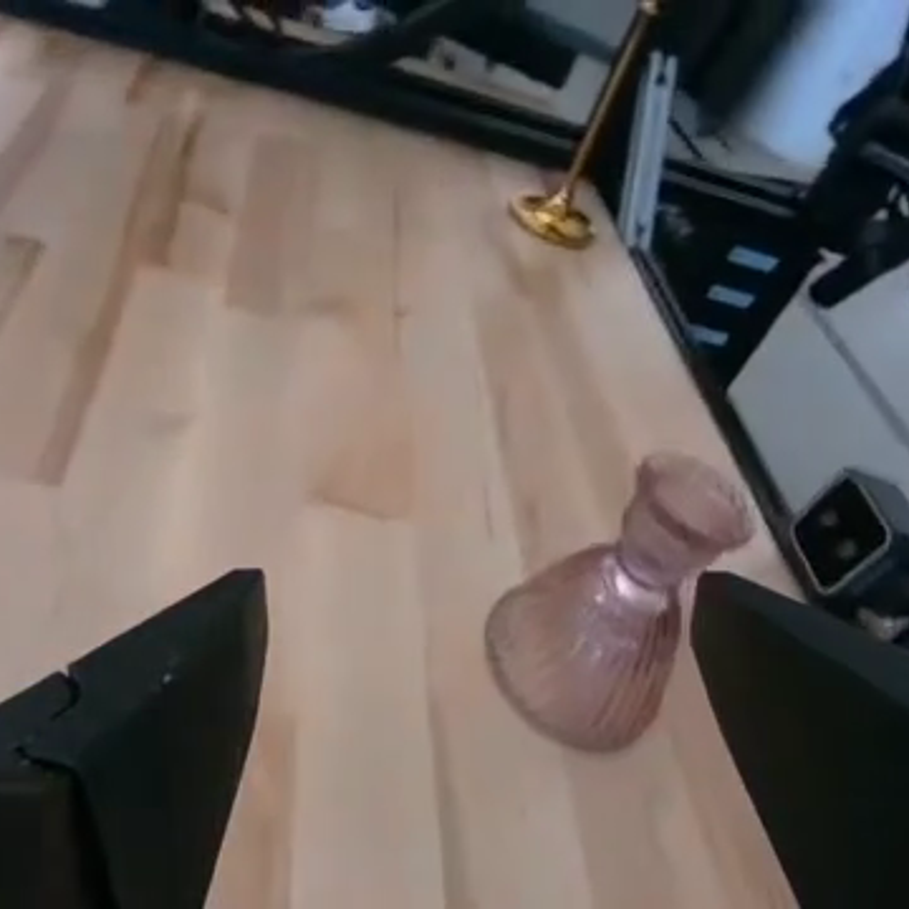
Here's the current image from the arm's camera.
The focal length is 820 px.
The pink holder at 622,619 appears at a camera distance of 26.9 centimetres.
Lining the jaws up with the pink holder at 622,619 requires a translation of 5.9 centimetres to the right and 8.5 centimetres down.
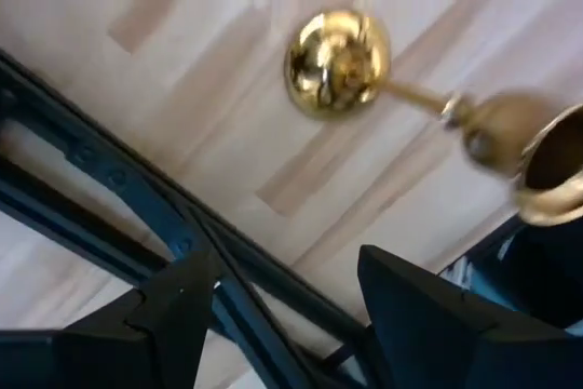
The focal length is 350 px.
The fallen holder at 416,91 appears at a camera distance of 19.2 centimetres.
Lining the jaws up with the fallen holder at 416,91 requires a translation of 7.7 centimetres to the right and 4.5 centimetres up.
